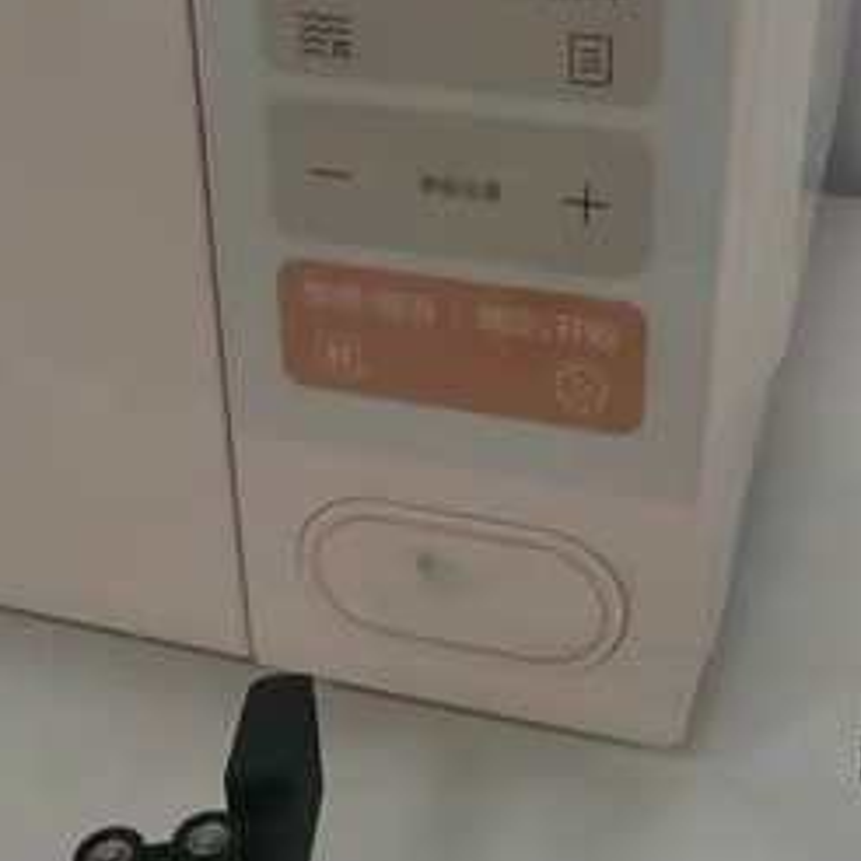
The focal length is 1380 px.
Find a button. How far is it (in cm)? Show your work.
Pixel: (477, 586)
Opposite edges: (302, 553), (625, 614)
Size in pixels = sqrt((625 - 302)^2 + (614 - 553)^2) = 329 px
Real size ≈ 5.7 cm
Distance = focal length * real size / size in pixels = 1380 * 5.7 / 329 = 23.9 cm
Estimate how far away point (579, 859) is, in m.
0.236
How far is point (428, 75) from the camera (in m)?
0.194
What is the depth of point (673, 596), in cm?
22.3
